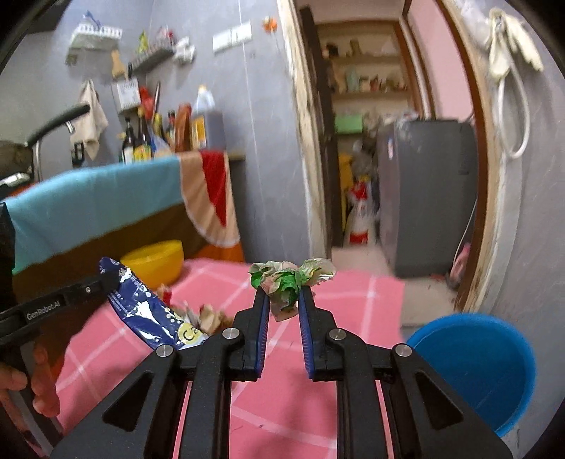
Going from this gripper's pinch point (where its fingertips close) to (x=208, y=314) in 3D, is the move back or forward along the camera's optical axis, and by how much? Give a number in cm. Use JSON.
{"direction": "forward", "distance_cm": 12.0}

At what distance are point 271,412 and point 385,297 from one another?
220 millimetres

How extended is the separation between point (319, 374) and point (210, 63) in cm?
97.1

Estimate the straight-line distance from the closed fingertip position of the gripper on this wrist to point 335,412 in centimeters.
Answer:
12.0

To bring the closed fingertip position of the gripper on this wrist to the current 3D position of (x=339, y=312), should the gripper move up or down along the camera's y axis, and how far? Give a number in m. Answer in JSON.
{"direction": "down", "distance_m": 0.063}

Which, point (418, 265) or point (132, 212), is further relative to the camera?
point (418, 265)

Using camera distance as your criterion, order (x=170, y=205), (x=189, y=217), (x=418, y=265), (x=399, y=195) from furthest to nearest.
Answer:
1. (x=418, y=265)
2. (x=399, y=195)
3. (x=189, y=217)
4. (x=170, y=205)

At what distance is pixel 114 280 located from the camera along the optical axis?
0.524 feet

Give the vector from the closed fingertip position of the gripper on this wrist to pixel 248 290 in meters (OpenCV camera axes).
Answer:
(-0.056, 0.056, 0.228)

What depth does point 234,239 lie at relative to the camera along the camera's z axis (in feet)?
2.148

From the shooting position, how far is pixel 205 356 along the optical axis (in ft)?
0.200

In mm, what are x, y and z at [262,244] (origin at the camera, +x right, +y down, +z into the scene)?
(-70, 33, 842)

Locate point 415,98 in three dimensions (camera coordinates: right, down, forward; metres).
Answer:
(1.145, -1.159, 1.296)

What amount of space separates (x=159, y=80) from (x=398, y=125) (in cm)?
115.0

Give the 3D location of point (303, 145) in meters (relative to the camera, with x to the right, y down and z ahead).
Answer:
(0.075, -0.294, 0.668)

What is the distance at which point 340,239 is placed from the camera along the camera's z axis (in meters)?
1.601

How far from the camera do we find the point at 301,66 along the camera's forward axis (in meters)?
0.570

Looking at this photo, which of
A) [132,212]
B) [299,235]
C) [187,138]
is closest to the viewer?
[132,212]

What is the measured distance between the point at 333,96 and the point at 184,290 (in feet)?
6.407

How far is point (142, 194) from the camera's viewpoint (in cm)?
36.9

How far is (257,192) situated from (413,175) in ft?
2.420

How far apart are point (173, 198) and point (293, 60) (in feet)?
1.951

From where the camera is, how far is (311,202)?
731mm

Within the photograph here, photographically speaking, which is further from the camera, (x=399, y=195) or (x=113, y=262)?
(x=399, y=195)

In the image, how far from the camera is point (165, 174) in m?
0.415

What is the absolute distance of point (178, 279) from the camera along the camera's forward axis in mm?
392

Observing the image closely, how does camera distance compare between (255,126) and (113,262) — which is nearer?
(113,262)
